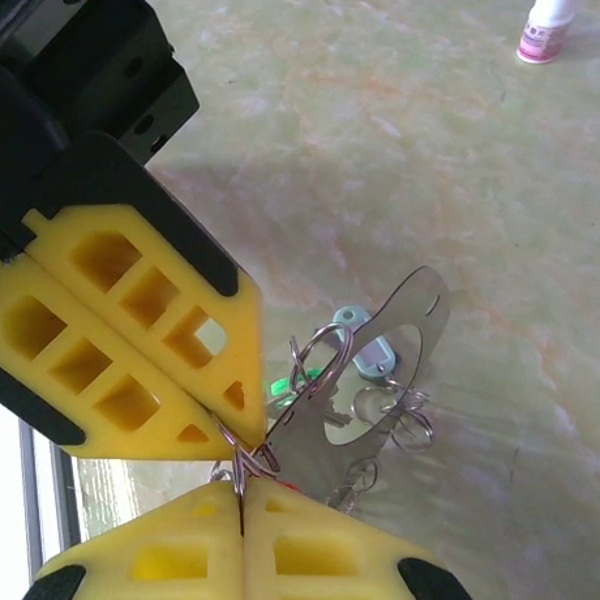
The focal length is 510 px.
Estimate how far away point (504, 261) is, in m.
0.307
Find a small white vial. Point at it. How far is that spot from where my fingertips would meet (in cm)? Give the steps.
Where the fingertips would meet: pixel (241, 506), depth ≈ 9.3 cm
Small white vial: pixel (543, 51), depth ≈ 37.5 cm
Ahead = object depth − fingertip depth = 37.5 − 9.3 = 28.2 cm
Right of the fingertips ≈ 23.1 cm
Down from the fingertips ≈ -22.8 cm
Straight-line distance = √(ahead² + right² + down²) = √(28.2² + 23.1² + (-22.8)²) = 43.0 cm
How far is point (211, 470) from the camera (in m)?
0.276
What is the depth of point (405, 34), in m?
0.428
